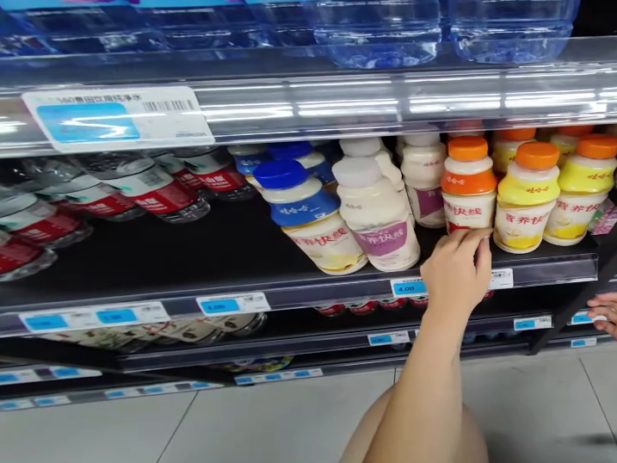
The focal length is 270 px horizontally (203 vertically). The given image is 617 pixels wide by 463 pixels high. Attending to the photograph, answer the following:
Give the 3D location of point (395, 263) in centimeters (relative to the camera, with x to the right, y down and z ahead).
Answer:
(9.5, 5.6, 34.6)

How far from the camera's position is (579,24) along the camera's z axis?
0.515 ft

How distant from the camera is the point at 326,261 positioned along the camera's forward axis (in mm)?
370

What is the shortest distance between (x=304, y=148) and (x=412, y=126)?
0.20 metres

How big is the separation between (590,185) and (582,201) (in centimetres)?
2.6

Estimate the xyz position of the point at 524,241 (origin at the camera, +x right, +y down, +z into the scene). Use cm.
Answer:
(24.1, 2.6, 27.3)

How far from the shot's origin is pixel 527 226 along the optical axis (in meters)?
0.25

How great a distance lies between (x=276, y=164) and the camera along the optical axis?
287mm

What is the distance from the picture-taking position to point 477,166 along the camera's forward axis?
0.23 metres

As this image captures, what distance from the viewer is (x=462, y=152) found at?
22.8 cm

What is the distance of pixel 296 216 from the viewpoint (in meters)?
0.32

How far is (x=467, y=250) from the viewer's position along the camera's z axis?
27.9cm

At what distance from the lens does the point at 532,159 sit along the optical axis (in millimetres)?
186

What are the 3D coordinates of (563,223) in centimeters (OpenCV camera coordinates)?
(28.3, -0.2, 24.3)
